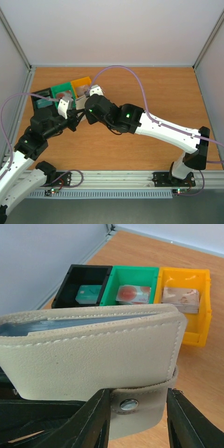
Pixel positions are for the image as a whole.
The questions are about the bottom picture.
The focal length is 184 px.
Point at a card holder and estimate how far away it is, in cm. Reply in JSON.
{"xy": [92, 352], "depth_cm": 7.5}
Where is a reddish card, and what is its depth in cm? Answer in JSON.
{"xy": [133, 294], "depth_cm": 48.9}
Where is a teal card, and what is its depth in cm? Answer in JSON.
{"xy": [88, 294], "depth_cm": 51.7}
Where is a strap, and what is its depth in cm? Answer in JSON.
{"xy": [149, 398], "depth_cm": 10.5}
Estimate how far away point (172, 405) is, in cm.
8.1
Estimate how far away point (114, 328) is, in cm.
7.2
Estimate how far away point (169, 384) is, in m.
0.104
